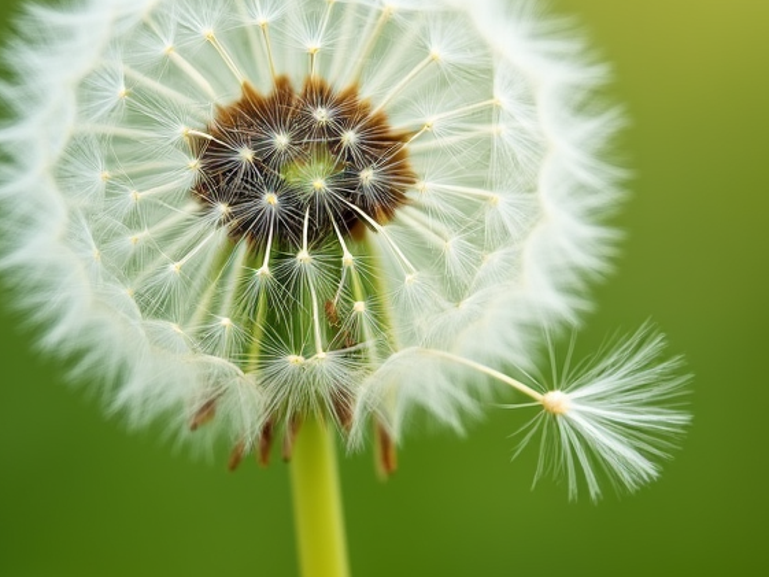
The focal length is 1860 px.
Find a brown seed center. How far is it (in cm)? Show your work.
Pixel: (302, 166)
Edge pixels: (199, 166), (409, 163)
Size in pixels = sqrt((409 - 199)**2 + (166 - 163)**2) = 210 px
Physical size ~ 1.5 cm
Depth = focal length * physical size / size in pixels = 1860 * 1.5 / 210 = 13.3 cm
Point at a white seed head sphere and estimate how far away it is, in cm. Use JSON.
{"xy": [294, 165], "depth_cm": 12.7}
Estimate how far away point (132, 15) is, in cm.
14.0
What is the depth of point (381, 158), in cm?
13.0
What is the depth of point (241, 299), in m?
0.132
